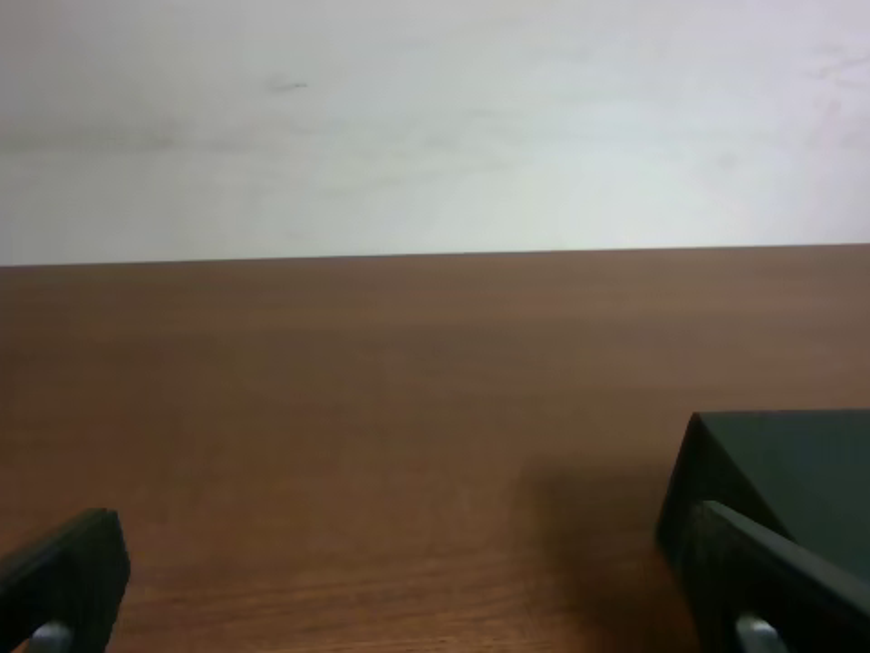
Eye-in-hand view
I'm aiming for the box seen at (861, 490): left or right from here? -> To bring the tool in line with the box seen at (861, 490), nudge it right.
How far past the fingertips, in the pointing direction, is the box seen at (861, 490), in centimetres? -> Looking down the gripper's axis, the fingertips are behind the box seen at (861, 490) by 10.5 centimetres.
